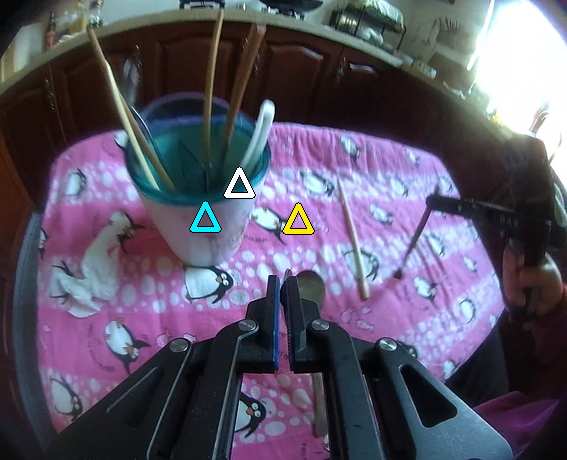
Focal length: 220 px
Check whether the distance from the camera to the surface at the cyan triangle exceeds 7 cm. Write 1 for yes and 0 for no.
1
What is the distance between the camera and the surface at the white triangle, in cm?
17.5
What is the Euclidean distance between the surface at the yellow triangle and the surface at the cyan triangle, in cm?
16.5
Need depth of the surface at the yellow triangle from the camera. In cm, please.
28.9
